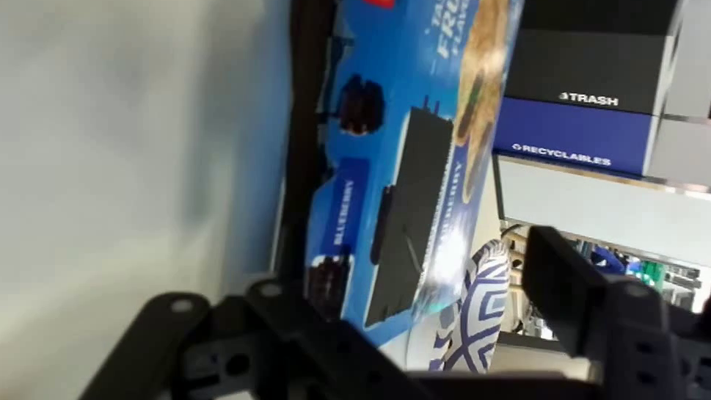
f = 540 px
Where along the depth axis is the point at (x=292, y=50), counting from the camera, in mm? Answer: Roughly 205mm.
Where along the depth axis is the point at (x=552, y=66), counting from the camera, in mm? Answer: Roughly 1877mm.
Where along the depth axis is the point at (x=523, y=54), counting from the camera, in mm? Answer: Roughly 1896mm.
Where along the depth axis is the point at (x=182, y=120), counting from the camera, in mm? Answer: Roughly 167mm.
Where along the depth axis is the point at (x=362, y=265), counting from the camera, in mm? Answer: Roughly 193mm.
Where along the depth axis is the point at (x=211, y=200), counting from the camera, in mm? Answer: Roughly 187mm.
